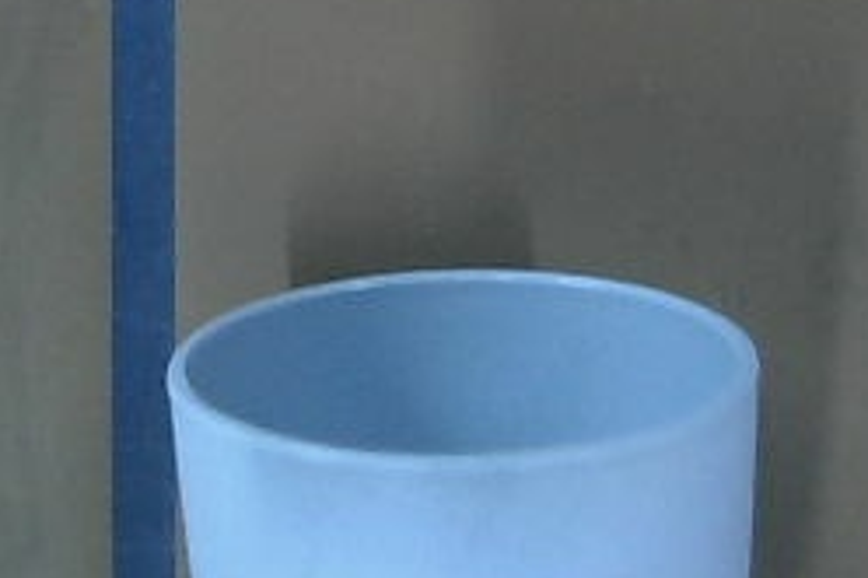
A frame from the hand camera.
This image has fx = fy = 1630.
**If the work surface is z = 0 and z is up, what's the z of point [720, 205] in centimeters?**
0.0 cm

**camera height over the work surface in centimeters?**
25.4 cm

